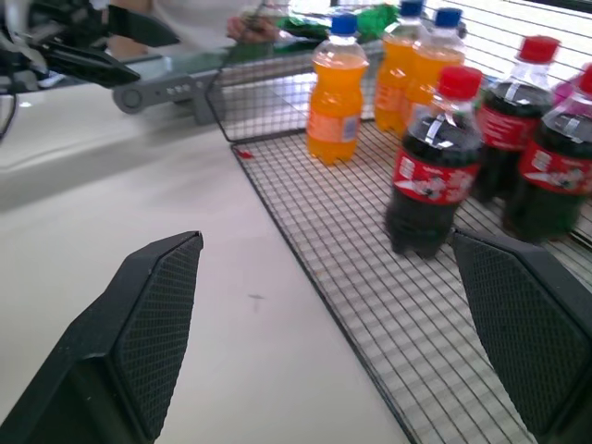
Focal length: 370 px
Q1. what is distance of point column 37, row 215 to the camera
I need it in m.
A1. 0.356 m

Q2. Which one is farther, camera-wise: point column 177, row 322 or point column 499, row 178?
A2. point column 499, row 178

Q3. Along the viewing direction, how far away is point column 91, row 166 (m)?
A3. 0.428 m

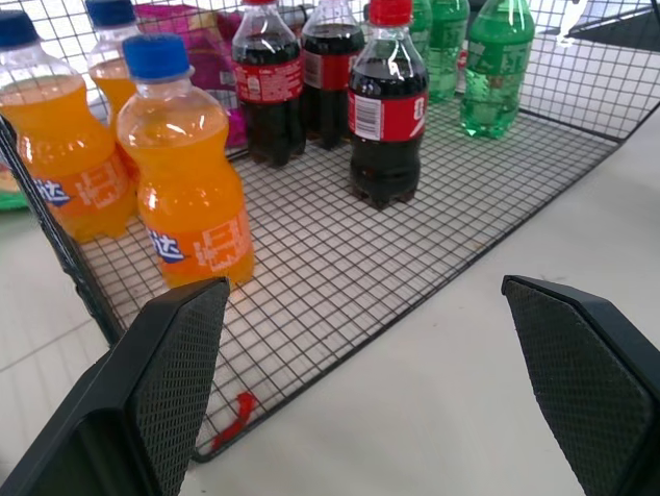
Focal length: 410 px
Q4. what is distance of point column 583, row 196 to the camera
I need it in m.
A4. 0.353 m

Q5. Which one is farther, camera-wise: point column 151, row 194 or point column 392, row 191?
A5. point column 392, row 191

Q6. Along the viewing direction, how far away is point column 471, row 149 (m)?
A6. 0.425 m

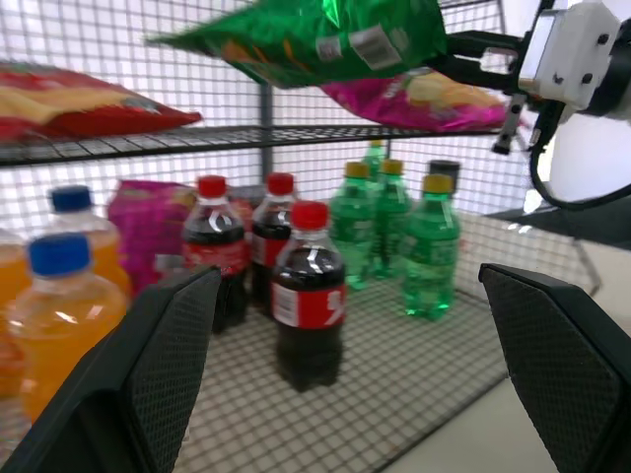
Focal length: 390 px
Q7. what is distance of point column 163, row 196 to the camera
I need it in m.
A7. 0.488 m

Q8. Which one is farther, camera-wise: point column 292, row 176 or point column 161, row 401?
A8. point column 292, row 176

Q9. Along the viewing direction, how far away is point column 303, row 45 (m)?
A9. 0.244 m

